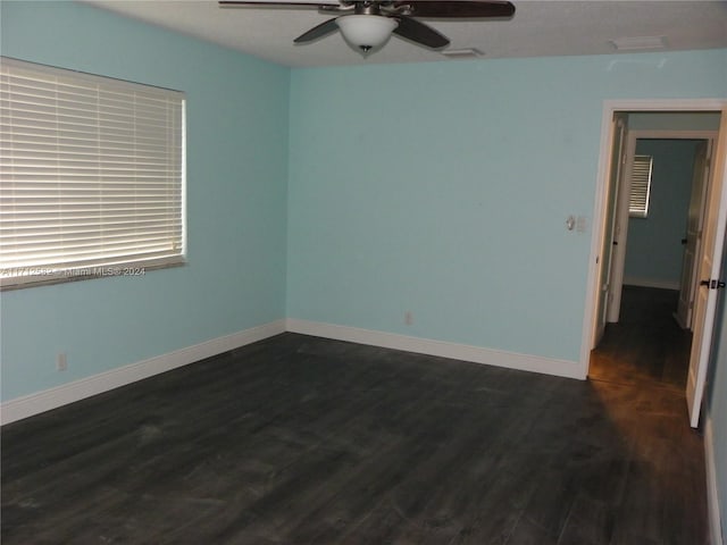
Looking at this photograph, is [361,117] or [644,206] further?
[644,206]

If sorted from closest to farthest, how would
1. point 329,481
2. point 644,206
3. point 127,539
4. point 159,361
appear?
1. point 127,539
2. point 329,481
3. point 159,361
4. point 644,206

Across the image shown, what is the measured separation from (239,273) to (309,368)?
1111 mm

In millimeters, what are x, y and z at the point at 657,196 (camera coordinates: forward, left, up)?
(9320, -4473, 1151)

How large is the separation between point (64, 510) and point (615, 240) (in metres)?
5.65

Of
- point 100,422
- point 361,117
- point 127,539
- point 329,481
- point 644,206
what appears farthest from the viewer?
point 644,206

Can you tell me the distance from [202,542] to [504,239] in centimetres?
338

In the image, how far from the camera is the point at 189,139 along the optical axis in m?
4.70

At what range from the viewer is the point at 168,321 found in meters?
4.66

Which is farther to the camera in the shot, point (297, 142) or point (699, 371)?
point (297, 142)

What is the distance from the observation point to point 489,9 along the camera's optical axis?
2.53 m

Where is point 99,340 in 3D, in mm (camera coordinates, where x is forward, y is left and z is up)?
(4113, 1776, -454)

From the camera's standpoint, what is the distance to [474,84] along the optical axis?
5.00m

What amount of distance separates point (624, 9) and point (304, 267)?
3572 mm

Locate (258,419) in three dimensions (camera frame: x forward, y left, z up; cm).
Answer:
(387, 66, -93)

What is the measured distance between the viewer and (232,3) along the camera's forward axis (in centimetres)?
264

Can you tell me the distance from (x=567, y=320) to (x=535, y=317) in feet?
0.83

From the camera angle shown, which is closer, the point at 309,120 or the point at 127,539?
the point at 127,539

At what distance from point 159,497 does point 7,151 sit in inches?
83.2

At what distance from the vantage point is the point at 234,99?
507 cm

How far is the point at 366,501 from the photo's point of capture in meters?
2.93

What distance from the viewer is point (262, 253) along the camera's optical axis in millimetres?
5668

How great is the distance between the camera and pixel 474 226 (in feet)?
16.9
